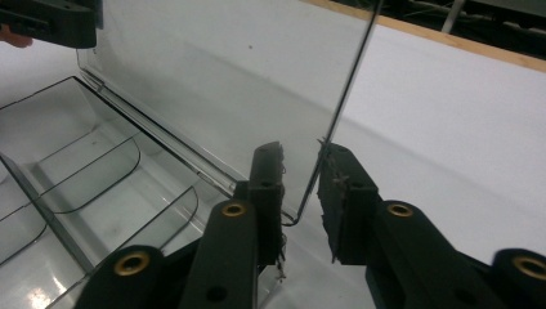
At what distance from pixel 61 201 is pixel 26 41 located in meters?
0.102

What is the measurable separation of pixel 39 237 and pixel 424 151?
0.811 ft

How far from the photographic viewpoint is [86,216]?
0.542ft

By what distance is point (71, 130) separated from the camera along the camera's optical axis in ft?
0.673

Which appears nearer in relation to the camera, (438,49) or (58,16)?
(58,16)

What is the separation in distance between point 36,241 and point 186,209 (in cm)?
8.7

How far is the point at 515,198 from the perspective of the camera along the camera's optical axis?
0.170 m

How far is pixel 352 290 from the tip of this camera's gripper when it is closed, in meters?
0.073

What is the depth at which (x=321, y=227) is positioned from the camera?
16.1 centimetres

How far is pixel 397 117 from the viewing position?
0.724ft

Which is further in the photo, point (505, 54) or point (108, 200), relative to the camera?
point (505, 54)

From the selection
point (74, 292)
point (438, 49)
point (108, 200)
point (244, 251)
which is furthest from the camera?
point (438, 49)

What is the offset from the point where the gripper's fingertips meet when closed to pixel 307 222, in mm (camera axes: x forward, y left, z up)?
(50, -11, -33)

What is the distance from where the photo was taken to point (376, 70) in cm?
26.5

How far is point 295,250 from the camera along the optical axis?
0.499 feet

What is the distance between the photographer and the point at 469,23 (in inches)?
66.41

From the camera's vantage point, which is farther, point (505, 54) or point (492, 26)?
point (492, 26)

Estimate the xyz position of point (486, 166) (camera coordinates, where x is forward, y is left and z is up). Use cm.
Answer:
(18.7, -14.4, -0.8)

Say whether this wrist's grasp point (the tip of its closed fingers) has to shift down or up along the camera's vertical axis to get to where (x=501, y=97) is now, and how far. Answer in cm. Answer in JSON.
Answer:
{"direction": "up", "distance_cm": 5.5}

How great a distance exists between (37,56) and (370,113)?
0.342 meters

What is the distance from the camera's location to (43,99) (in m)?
0.177

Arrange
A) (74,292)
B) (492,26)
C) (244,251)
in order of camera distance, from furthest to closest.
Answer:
(492,26), (74,292), (244,251)

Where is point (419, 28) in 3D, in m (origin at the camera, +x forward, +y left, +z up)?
(0.349, -0.184, 0.157)

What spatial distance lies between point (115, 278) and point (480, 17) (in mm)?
2318

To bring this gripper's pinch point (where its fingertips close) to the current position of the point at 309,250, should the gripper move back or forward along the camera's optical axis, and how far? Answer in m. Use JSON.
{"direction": "forward", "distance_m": 0.039}

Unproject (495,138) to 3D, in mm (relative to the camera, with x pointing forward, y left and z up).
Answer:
(204, -164, 12)

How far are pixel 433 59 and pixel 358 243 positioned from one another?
264mm
